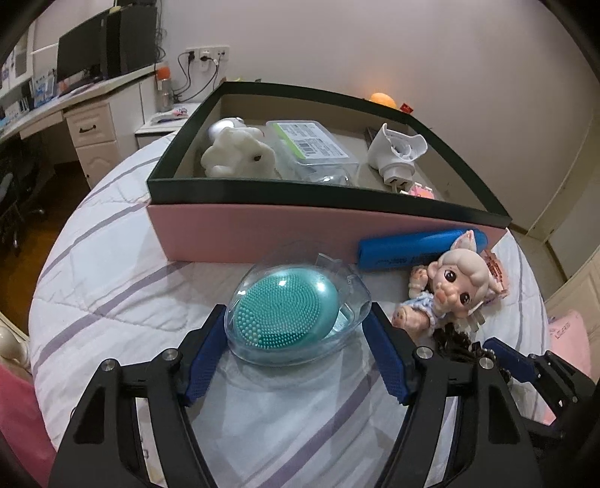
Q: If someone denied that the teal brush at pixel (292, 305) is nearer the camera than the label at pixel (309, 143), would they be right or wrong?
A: wrong
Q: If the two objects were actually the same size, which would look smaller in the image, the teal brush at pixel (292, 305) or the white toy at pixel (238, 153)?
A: the white toy
